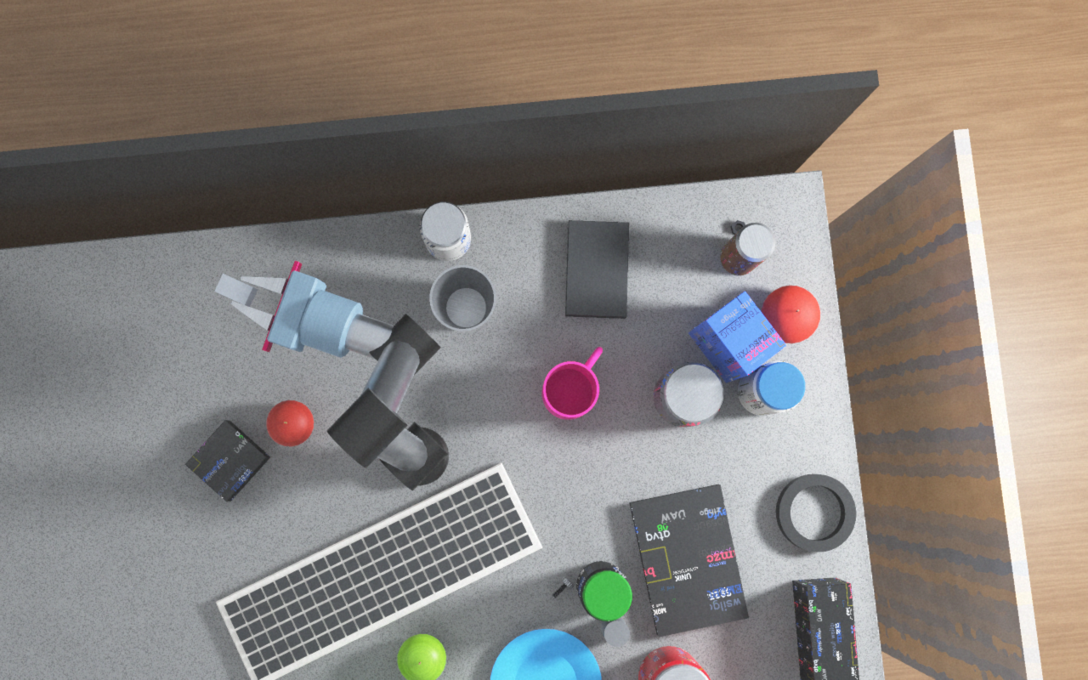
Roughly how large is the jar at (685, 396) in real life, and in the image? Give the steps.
Actual size: about 9.4 cm
Edges: (657, 410), (720, 379)
Size in pixels = sqrt((720 - 657)^2 + (410 - 379)^2) = 70 px
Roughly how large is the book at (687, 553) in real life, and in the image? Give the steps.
Actual size: about 18.6 cm
Edges: (675, 493), (703, 627)
Size in pixels = sqrt((703 - 675)^2 + (627 - 493)^2) = 137 px
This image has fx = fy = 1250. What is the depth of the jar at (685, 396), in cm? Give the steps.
Depth = focal length * actual size / size in pixels = 1250 * 9.4 / 70 = 167.9 cm
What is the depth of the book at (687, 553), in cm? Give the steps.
Depth = focal length * actual size / size in pixels = 1250 * 18.6 / 137 = 169.7 cm
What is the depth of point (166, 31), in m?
2.491
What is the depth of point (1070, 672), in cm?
241.1
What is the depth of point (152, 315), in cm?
175.9
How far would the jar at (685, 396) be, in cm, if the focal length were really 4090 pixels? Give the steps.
Depth = focal length * actual size / size in pixels = 4090 * 9.4 / 70 = 549.2 cm
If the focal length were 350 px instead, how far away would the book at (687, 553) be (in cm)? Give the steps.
Depth = focal length * actual size / size in pixels = 350 * 18.6 / 137 = 47.5 cm
